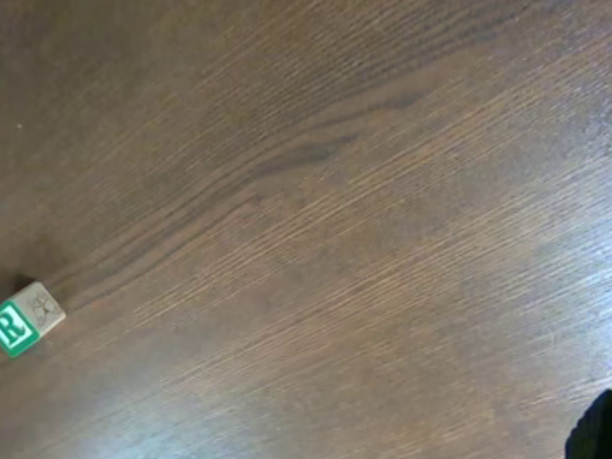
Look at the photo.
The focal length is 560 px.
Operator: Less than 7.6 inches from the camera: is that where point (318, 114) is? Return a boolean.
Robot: False
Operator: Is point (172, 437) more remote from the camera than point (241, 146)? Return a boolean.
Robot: True
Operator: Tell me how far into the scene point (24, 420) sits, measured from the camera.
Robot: Roughly 14.9 inches.
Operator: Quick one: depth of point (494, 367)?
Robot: Roughly 12.6 inches.
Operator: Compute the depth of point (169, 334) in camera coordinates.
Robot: Roughly 13.5 inches.
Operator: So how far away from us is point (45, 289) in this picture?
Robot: Roughly 13.5 inches.
